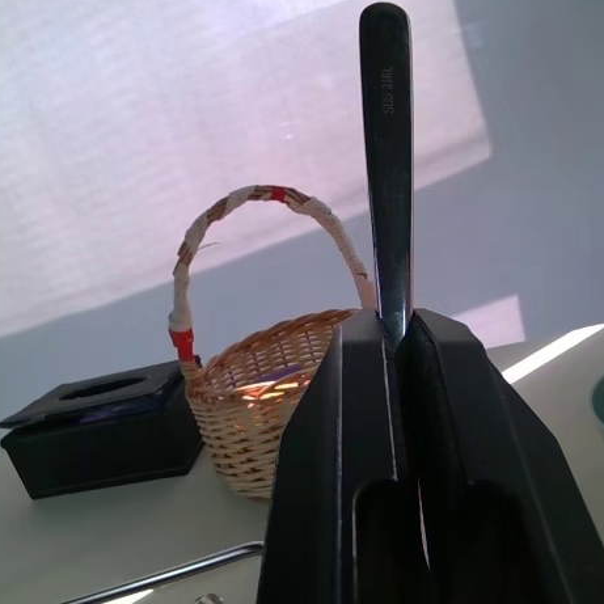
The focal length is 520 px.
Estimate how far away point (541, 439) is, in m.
0.06
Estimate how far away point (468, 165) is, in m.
0.74
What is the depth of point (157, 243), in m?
0.83
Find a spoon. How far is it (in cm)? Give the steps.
Location: (388, 160)
Edge pixels: (383, 3), (396, 346)
Size in the image = √((396 - 383)² + (346 - 3)²) = 343 px
Actual size ≈ 5.7 cm
Distance = focal length · actual size / size in the image = 520 · 5.7 / 343 = 8.6 cm
